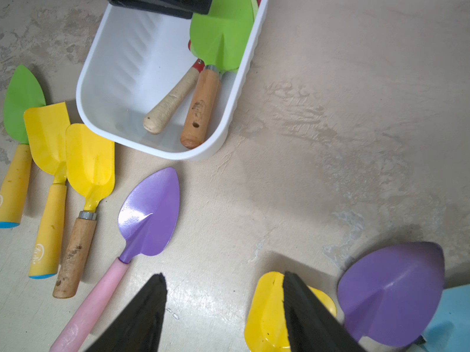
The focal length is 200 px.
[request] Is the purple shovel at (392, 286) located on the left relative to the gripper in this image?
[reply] no
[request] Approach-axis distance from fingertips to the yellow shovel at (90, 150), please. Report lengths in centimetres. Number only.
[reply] 17.0
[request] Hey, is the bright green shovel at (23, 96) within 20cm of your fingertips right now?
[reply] no
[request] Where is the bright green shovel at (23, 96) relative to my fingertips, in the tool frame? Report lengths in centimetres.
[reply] left: 28.7, up: 5.5, forward: 23.4
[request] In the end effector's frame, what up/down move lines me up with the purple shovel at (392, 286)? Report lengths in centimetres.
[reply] down: 8.9
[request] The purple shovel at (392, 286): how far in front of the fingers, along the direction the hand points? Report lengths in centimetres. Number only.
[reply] 6.5
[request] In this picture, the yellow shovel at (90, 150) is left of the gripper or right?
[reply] left
